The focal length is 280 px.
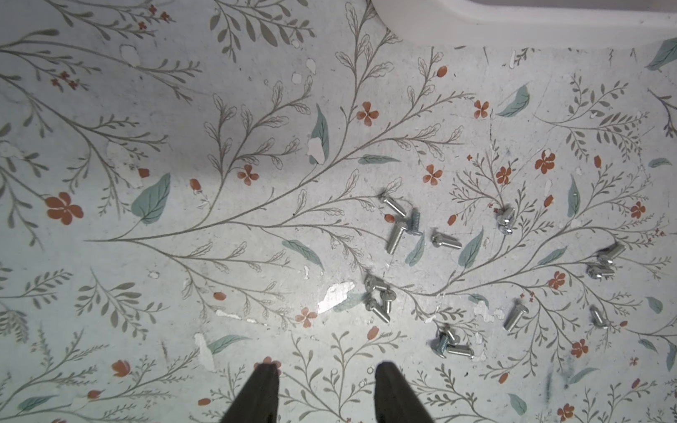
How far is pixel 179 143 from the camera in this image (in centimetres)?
16.9

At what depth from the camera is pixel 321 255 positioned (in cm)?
19.5

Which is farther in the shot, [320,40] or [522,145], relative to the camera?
[522,145]

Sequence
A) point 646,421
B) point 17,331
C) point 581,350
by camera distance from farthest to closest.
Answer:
point 646,421, point 581,350, point 17,331

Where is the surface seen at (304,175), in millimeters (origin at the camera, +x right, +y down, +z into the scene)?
(-23, -22, 185)

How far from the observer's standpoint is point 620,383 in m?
0.266

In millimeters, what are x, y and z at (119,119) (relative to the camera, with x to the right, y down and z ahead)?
(-127, -50, 162)

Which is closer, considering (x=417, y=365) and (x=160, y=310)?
(x=160, y=310)

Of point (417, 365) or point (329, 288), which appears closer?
point (329, 288)

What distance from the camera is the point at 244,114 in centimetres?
17.3

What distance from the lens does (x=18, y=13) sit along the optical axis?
146mm

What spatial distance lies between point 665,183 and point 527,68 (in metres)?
0.160

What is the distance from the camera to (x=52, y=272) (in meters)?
0.167

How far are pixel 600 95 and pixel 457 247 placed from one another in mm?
149

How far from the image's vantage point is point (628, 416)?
27.6cm

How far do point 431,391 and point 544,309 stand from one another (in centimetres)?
11.5

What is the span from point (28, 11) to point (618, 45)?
35.3cm

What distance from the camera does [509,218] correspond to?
21.3 cm

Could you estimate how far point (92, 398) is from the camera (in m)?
0.182

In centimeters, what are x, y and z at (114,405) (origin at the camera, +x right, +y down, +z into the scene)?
(-15.3, 12.5, 18.5)

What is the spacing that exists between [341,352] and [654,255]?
0.282 m

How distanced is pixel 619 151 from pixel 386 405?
271mm

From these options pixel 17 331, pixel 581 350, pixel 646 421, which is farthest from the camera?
pixel 646 421
